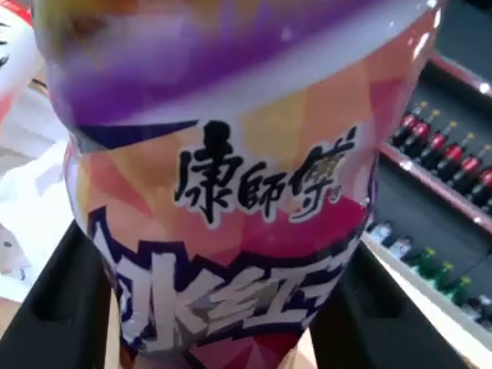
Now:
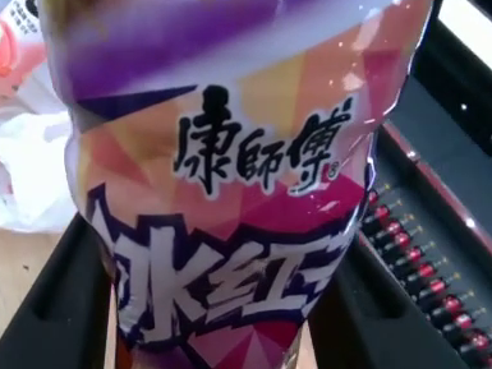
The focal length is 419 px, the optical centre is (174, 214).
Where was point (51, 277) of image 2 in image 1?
on the gripper
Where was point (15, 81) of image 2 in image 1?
out of view
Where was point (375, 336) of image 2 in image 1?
on the gripper
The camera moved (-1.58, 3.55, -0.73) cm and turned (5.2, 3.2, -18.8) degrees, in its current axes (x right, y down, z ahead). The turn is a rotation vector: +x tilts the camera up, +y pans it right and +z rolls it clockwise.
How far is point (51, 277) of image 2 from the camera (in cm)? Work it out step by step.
Same point in image 1: it moves with the camera, so can't triangulate
Estimated depth ≈ 9.1 cm
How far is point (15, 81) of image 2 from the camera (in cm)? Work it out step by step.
Same point in image 1: out of view, so can't triangulate
Estimated depth ≈ 39.7 cm
